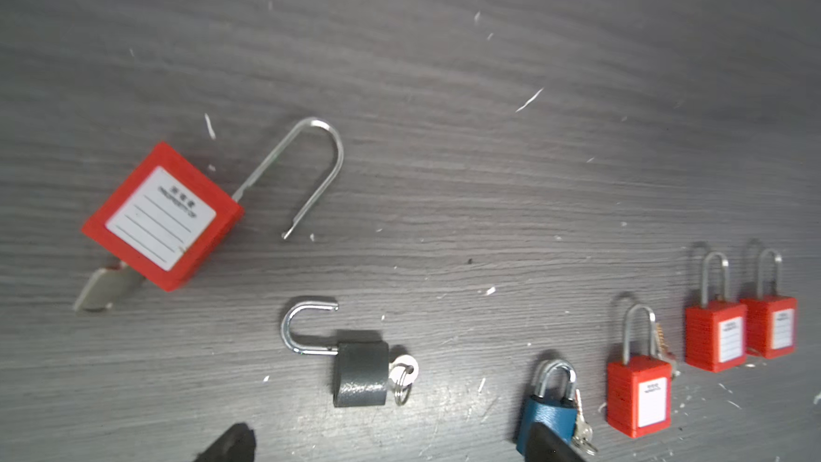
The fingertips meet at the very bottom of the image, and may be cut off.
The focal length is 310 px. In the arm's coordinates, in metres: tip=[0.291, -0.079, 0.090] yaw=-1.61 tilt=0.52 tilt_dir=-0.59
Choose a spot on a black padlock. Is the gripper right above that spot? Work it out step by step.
Black padlock: pixel (368, 376)
Going straight down, the gripper lands at: (342, 365)
Error right in the image ≈ 0.014 m
Error up in the image ≈ -0.007 m
Image right, in the arm's axes = (cos(yaw), sin(yaw)) = (cos(-1.61), sin(-1.61)) = (-0.039, -0.999)
Image up, in the arm's axes = (-sin(yaw), cos(yaw)) = (0.999, -0.039)
Move = error right · image right + error up · image up = 0.014 · (-0.039, -0.999) + (-0.007) · (0.999, -0.039) = (-0.008, -0.014) m
New position = tip + move = (0.291, -0.079) + (-0.008, -0.014) = (0.283, -0.093) m
Distance to move = √((-0.008)² + (-0.014)²) = 0.016 m
Lined up (within 0.02 m)? 0.016 < 0.02, so yes
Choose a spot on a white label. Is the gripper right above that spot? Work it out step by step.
White label: pixel (163, 217)
Going straight down, the gripper lands at: (342, 365)
Error right in the image ≈ -0.076 m
Error up in the image ≈ 0.068 m
Image right, in the arm's axes = (cos(yaw), sin(yaw)) = (cos(-1.61), sin(-1.61)) = (-0.039, -0.999)
Image up, in the arm's axes = (-sin(yaw), cos(yaw)) = (0.999, -0.039)
Move = error right · image right + error up · image up = -0.076 · (-0.039, -0.999) + 0.068 · (0.999, -0.039) = (0.071, 0.073) m
New position = tip + move = (0.291, -0.079) + (0.071, 0.073) = (0.362, -0.006) m
Distance to move = √(0.071² + 0.073²) = 0.102 m
Lined up (within 0.02 m)? 0.102 ≥ 0.02, so no
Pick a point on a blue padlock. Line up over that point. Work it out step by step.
Blue padlock: pixel (552, 411)
Going straight down, the gripper lands at: (342, 365)
Error right in the image ≈ 0.136 m
Error up in the image ≈ -0.042 m
Image right, in the arm's axes = (cos(yaw), sin(yaw)) = (cos(-1.61), sin(-1.61)) = (-0.039, -0.999)
Image up, in the arm's axes = (-sin(yaw), cos(yaw)) = (0.999, -0.039)
Move = error right · image right + error up · image up = 0.136 · (-0.039, -0.999) + (-0.042) · (0.999, -0.039) = (-0.047, -0.134) m
New position = tip + move = (0.291, -0.079) + (-0.047, -0.134) = (0.244, -0.213) m
Distance to move = √((-0.047)² + (-0.134)²) = 0.142 m
Lined up before moving (within 0.02 m)? 0.142 ≥ 0.02, so no
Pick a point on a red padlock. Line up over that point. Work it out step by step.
Red padlock: pixel (713, 320)
Going straight down, the gripper lands at: (342, 365)
Error right in the image ≈ 0.284 m
Error up in the image ≈ 0.005 m
Image right, in the arm's axes = (cos(yaw), sin(yaw)) = (cos(-1.61), sin(-1.61)) = (-0.039, -0.999)
Image up, in the arm's axes = (-sin(yaw), cos(yaw)) = (0.999, -0.039)
Move = error right · image right + error up · image up = 0.284 · (-0.039, -0.999) + 0.005 · (0.999, -0.039) = (-0.006, -0.284) m
New position = tip + move = (0.291, -0.079) + (-0.006, -0.284) = (0.285, -0.363) m
Distance to move = √((-0.006)² + (-0.284)²) = 0.284 m
Lined up before moving (within 0.02 m)? 0.284 ≥ 0.02, so no
